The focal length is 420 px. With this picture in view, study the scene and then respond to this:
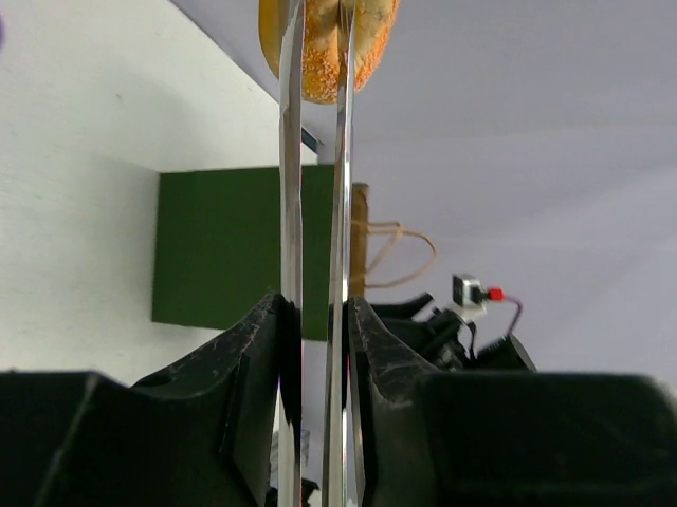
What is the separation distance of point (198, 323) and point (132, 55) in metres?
0.356

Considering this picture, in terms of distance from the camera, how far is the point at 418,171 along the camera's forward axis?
1020mm

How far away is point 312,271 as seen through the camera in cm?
50.3

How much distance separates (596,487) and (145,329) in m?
0.607

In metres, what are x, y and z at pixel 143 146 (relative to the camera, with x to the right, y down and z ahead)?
(-0.249, -0.148, 0.549)

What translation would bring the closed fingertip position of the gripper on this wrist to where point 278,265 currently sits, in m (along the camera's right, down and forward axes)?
(-0.059, -0.007, 0.367)

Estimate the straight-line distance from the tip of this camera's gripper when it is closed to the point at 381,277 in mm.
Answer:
891

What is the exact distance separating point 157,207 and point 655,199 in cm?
94.6

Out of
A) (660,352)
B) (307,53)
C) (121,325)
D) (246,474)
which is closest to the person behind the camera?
(246,474)

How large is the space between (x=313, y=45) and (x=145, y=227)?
448 millimetres

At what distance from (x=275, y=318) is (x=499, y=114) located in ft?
2.921

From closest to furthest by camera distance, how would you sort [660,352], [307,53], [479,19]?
[307,53], [479,19], [660,352]

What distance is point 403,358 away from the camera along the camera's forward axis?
0.290 feet

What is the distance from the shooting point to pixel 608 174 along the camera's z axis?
0.874 m

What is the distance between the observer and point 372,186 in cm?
105.8

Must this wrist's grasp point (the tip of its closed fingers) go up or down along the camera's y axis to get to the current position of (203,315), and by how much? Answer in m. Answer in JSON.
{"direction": "down", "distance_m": 0.059}

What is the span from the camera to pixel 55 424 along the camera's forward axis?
3.2cm

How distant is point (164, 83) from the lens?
0.578m

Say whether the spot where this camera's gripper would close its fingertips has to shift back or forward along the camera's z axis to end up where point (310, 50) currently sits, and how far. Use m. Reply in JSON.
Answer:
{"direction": "forward", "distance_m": 0.038}

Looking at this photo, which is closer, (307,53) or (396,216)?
(307,53)

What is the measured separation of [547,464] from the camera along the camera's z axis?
0.098ft

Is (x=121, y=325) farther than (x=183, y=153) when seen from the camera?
No

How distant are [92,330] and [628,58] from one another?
2.876 ft

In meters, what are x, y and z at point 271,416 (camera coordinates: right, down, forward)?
(-0.016, 0.044, 0.114)

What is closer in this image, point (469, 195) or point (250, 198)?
point (250, 198)

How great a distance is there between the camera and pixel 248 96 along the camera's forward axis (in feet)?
2.510

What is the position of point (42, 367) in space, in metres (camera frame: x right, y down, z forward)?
(-0.307, 0.117, 0.438)
